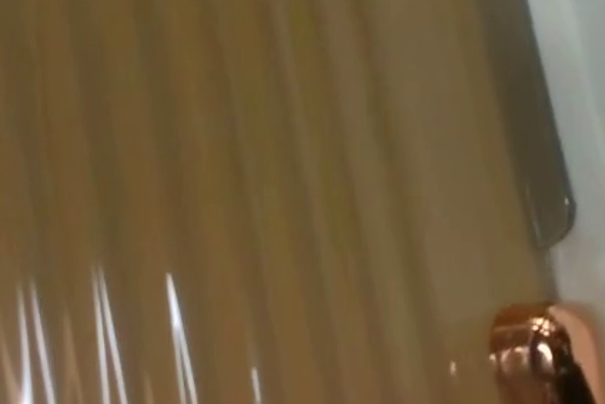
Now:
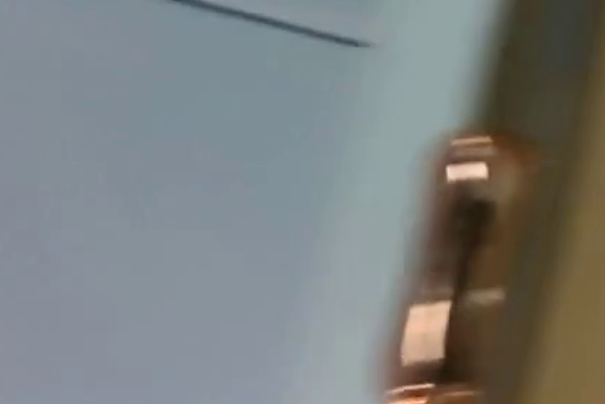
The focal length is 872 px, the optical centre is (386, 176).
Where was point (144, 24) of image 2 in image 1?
out of view
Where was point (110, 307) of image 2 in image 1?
out of view
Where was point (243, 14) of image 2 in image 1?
out of view
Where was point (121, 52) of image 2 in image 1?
out of view
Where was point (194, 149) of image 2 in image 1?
out of view
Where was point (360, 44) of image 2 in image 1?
out of view
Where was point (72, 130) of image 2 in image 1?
out of view
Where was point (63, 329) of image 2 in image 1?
out of view
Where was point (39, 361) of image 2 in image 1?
out of view
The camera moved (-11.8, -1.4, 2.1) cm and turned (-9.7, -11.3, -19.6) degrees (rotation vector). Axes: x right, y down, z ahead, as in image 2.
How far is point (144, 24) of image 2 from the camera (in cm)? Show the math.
In image 1: out of view, so can't triangulate
Depth ~ 35.7 cm
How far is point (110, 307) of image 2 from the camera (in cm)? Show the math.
In image 1: out of view, so can't triangulate
Depth ~ 39.4 cm
